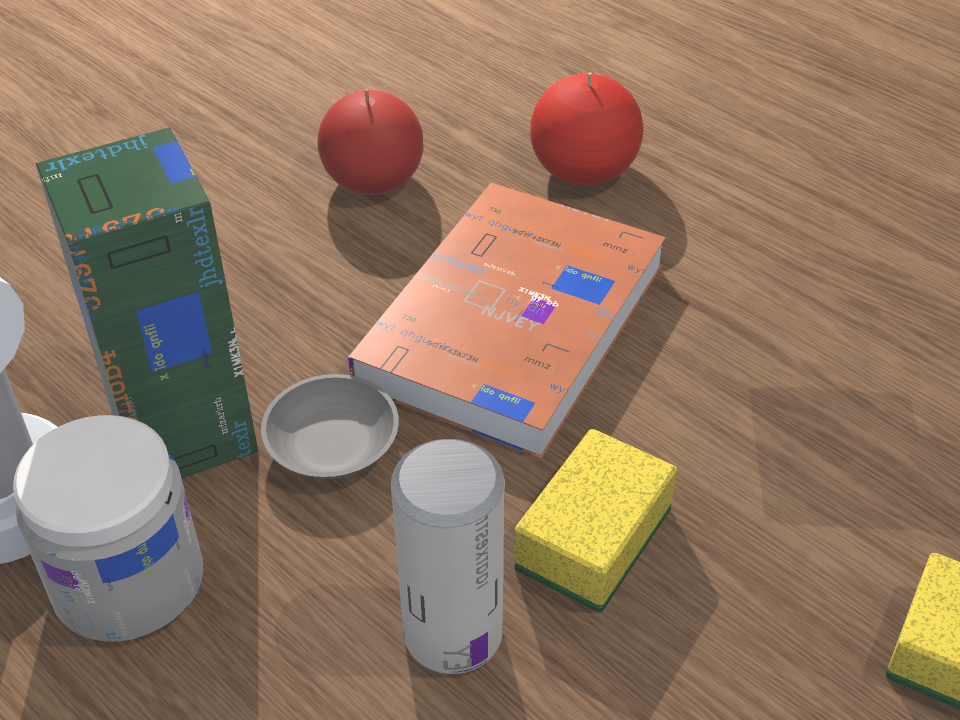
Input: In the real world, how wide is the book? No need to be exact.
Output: 14 centimeters
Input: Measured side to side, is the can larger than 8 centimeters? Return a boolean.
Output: false
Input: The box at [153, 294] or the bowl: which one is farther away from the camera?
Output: the bowl
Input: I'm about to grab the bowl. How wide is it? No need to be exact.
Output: 8 centimeters
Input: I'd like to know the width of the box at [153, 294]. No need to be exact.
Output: 7 centimeters
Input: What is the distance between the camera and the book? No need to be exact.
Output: 84 centimeters
